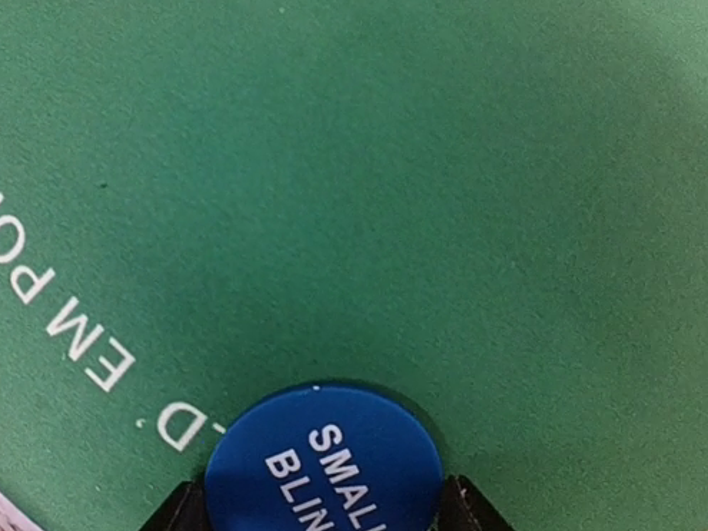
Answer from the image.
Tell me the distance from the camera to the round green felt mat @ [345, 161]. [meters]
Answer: 0.090 m or so.
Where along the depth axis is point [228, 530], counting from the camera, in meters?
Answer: Roughly 0.089 m from the viewpoint.
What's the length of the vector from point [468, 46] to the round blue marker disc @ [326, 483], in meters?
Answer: approx 0.091 m
